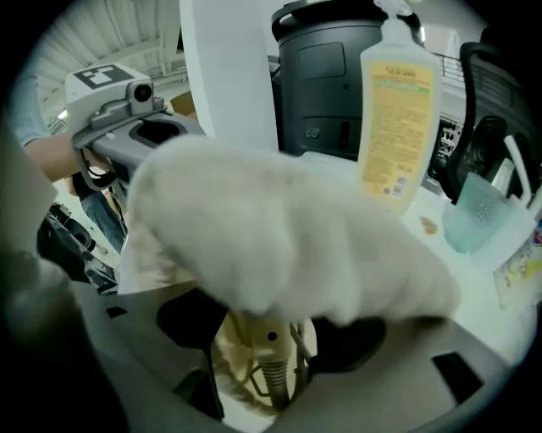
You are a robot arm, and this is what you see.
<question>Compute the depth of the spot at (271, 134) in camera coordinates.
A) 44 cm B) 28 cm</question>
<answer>A</answer>
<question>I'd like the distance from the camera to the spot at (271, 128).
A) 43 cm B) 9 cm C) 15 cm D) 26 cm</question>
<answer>A</answer>
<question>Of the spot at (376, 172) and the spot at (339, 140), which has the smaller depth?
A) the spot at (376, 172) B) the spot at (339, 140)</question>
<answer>A</answer>
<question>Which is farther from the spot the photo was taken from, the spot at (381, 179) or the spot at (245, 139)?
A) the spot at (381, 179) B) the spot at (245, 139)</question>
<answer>B</answer>
